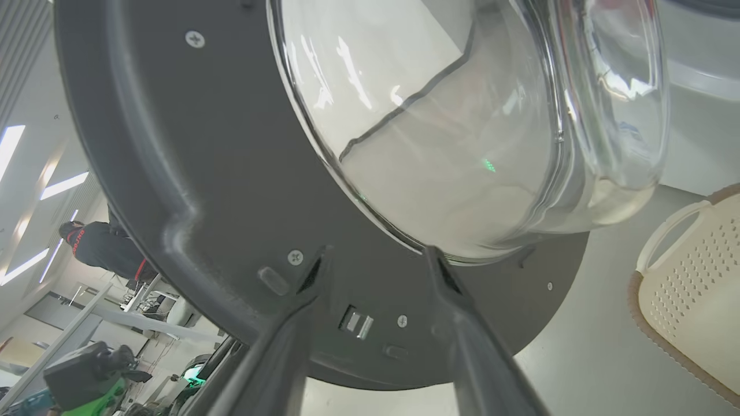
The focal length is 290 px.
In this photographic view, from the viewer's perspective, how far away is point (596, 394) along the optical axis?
1.325 feet

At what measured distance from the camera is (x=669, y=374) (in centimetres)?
35.9

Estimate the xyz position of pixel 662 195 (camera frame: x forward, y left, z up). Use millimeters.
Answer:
(493, -528, 23)

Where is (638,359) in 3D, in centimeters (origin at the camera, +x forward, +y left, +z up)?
(39.3, -39.0, -22.0)

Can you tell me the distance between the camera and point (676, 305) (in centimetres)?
32.9

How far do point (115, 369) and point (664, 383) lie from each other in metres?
0.605

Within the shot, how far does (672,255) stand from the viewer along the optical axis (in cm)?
32.2

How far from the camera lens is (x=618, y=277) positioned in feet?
1.560

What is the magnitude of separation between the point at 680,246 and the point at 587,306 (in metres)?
0.204

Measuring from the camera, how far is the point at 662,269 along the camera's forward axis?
12.68 inches

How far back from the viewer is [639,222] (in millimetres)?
503

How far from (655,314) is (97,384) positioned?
1.727 ft

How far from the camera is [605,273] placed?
1.622 feet
